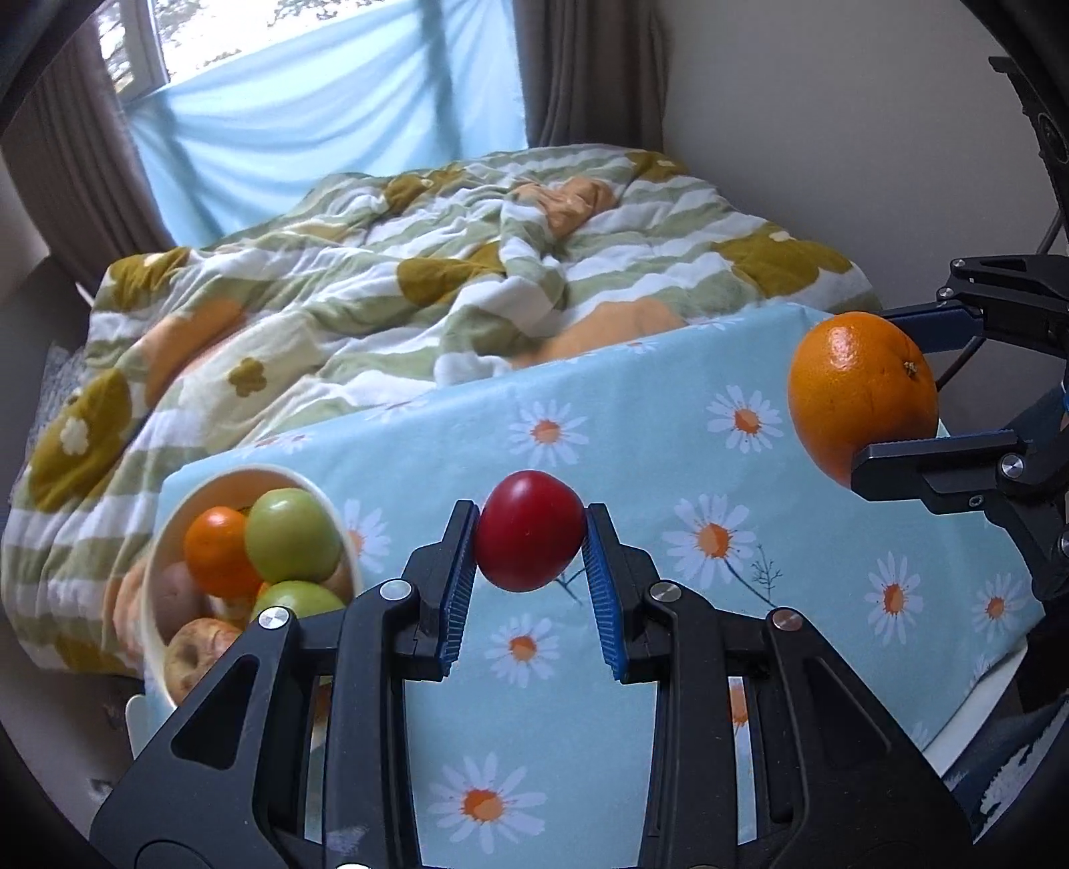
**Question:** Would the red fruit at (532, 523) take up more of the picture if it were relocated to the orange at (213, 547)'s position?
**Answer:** no

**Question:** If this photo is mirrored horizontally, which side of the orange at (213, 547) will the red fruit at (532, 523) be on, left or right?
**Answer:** left

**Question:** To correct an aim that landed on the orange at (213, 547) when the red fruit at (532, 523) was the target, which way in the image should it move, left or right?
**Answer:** right

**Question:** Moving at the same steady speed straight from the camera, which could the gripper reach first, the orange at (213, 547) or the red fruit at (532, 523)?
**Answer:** the red fruit

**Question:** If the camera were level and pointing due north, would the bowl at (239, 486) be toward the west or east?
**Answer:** west

